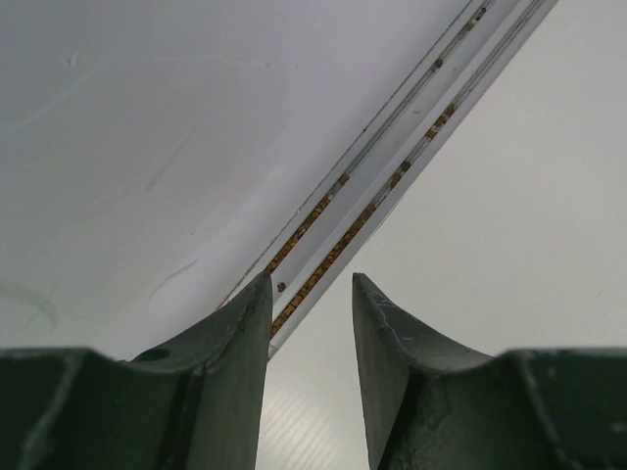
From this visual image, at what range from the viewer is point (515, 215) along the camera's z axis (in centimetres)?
32.6

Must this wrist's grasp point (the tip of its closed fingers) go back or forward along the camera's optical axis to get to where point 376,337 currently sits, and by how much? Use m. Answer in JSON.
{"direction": "back", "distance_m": 0.060}

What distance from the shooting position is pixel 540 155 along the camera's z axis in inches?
13.00

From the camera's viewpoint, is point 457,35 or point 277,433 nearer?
point 277,433

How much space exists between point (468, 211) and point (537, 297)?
9.1 cm

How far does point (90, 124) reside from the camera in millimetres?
92

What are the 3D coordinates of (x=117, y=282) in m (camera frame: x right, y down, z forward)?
(-0.084, 0.020, 0.160)

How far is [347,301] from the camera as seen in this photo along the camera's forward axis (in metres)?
0.324

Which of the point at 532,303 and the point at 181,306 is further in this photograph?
the point at 532,303

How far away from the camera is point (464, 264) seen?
0.323m

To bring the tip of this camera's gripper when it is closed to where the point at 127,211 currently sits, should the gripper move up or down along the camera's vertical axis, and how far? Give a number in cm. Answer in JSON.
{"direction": "up", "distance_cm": 2.7}

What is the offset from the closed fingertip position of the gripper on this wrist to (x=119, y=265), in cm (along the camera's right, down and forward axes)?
(-7.6, -0.7, 0.1)

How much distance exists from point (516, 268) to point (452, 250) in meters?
0.056

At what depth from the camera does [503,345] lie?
1.035 feet

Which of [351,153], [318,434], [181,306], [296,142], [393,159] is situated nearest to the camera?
[296,142]

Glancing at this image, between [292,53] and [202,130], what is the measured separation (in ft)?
0.167

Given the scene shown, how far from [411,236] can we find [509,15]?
9.54 inches

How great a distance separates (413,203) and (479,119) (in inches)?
3.77

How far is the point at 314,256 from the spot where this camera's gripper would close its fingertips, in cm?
20.2

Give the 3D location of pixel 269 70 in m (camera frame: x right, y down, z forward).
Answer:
(-0.018, -0.064, 0.145)

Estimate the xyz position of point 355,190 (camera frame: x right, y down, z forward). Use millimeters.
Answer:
(38, -45, 378)

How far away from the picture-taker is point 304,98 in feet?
0.646

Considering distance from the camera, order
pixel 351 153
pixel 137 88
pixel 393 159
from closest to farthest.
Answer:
1. pixel 137 88
2. pixel 393 159
3. pixel 351 153

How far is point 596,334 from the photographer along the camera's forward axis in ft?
1.029

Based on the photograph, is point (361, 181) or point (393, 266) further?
point (361, 181)

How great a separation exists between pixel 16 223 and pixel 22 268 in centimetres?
1.9

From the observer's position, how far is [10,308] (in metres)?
0.112
